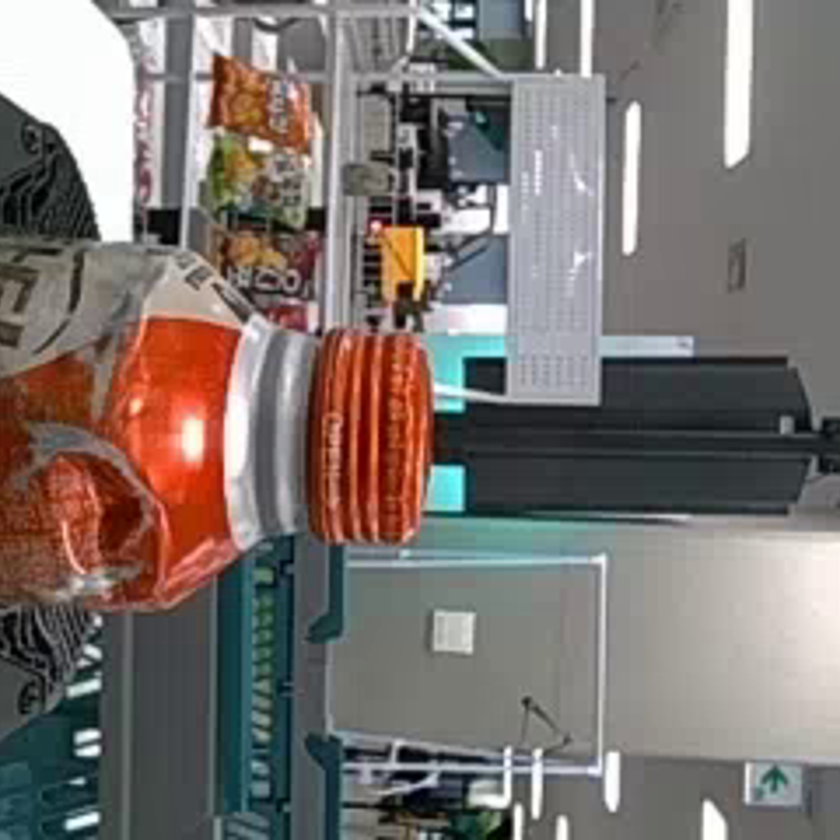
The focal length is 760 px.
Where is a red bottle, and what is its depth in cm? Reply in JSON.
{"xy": [145, 411], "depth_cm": 11.2}
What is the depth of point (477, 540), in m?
2.326
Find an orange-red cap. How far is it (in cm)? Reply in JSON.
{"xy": [369, 435], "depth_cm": 12.7}
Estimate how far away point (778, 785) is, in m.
3.140
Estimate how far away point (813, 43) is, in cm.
350.6
